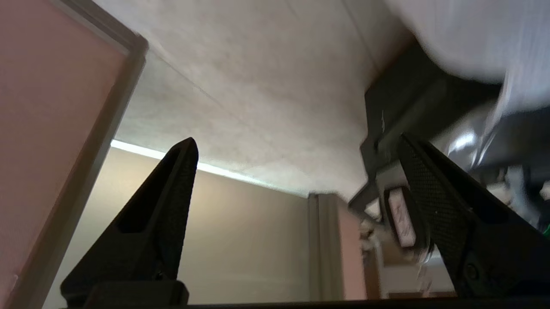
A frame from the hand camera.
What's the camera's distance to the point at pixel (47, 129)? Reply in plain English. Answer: It's about 12.8 inches away.
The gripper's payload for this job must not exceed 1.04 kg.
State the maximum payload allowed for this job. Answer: The maximum payload is 1.04 kg.
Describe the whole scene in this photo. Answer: Two black gripper fingers reach into a tilted, indoor view with a pale greyish surface across the upper middle. A pink panel with a beige-brown border is on the left, and a plain beige area lies below. Blurry dark and whitish objects fill the right side.
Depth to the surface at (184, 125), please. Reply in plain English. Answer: It's 25.8 inches away.
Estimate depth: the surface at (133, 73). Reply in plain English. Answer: About 16.9 inches from the camera.
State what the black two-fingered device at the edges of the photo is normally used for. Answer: Gripping and picking up objects.
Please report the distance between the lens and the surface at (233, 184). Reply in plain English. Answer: 34.9 inches, roughly.
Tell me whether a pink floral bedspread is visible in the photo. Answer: No, there isn't one.
